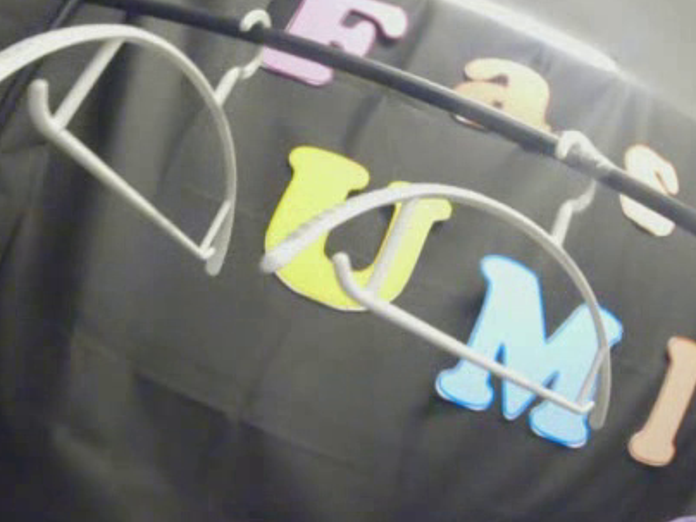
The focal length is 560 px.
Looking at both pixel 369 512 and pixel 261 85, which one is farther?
pixel 261 85

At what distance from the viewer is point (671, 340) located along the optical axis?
3.521ft

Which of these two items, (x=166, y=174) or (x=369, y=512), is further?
(x=166, y=174)

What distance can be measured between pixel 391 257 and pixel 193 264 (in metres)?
0.373

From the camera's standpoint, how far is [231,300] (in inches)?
38.60

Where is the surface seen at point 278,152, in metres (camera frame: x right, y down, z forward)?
(-0.136, -0.251, 1.090)

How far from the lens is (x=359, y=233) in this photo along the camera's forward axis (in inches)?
41.60

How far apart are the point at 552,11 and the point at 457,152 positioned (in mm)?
2216

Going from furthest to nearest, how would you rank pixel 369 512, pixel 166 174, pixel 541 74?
pixel 541 74 → pixel 166 174 → pixel 369 512

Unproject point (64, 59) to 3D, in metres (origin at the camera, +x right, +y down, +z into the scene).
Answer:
(-0.566, -0.492, 0.965)

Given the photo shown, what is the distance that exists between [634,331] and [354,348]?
2.037 ft

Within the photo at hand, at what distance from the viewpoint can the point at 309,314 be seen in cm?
99.0

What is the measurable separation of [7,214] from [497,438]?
1070 millimetres

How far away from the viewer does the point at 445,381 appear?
3.154 feet

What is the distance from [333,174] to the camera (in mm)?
1097

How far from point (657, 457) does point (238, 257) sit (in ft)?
3.417

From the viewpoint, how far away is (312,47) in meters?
0.381

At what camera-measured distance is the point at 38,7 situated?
2.769ft

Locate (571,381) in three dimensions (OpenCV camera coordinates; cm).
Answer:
(45.0, 25.8, 100.2)

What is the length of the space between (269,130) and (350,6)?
438 millimetres

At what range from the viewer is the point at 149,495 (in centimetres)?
85.8

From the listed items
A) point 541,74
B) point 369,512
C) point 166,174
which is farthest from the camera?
point 541,74
